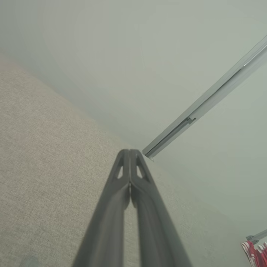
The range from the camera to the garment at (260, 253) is 46.3 centimeters.
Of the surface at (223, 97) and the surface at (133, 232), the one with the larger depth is the surface at (223, 97).
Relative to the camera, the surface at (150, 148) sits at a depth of 80.8 centimeters.
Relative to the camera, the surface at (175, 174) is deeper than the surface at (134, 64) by 25.7 centimeters.
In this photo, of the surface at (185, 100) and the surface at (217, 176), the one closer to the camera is the surface at (185, 100).
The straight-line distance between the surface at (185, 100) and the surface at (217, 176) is 44.8 centimeters.
